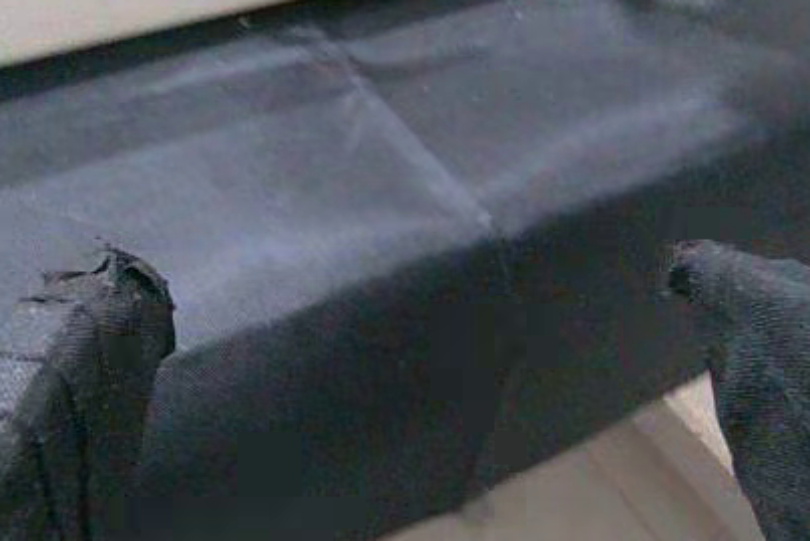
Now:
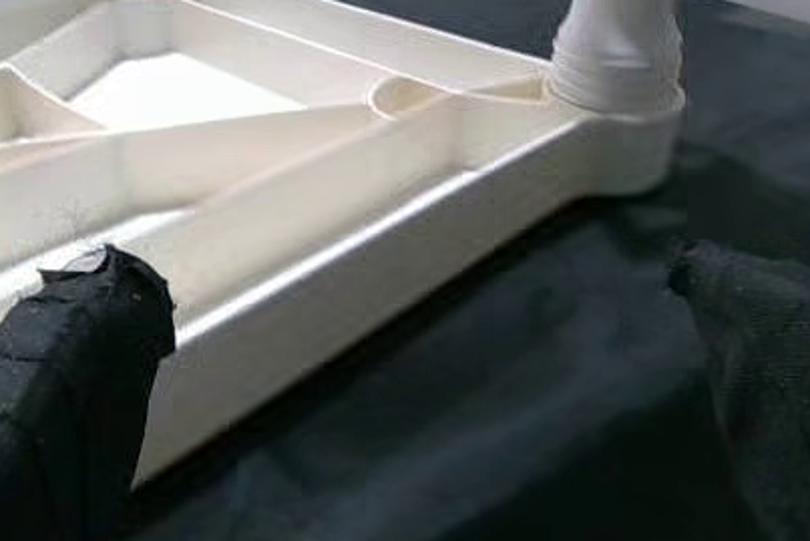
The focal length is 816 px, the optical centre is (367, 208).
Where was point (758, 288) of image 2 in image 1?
on the gripper
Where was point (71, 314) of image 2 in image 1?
on the gripper
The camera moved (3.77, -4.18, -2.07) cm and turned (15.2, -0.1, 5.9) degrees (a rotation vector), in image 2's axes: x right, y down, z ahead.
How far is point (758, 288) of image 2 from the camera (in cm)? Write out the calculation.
In image 1: it moves with the camera, so can't triangulate
Depth by eye ≈ 8.7 cm
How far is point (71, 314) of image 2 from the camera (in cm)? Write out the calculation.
In image 1: it moves with the camera, so can't triangulate
Depth by eye ≈ 8.0 cm
